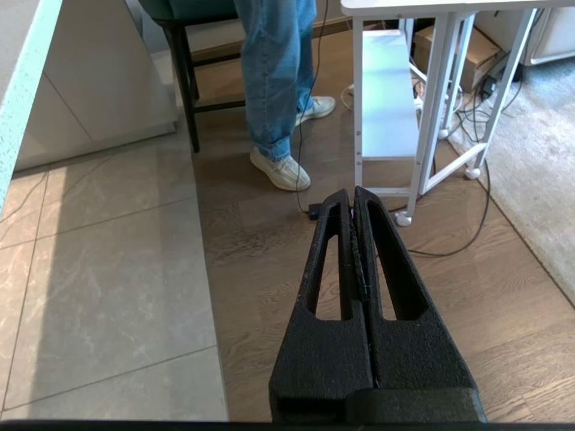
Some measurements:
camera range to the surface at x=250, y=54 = 1.13 m
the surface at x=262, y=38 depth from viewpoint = 1.08 m
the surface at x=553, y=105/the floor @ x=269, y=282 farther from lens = the surface at x=553, y=105
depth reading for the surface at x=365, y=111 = 1.22 m
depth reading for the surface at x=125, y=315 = 1.23 m
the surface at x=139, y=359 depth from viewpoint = 1.13 m
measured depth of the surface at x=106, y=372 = 1.12 m
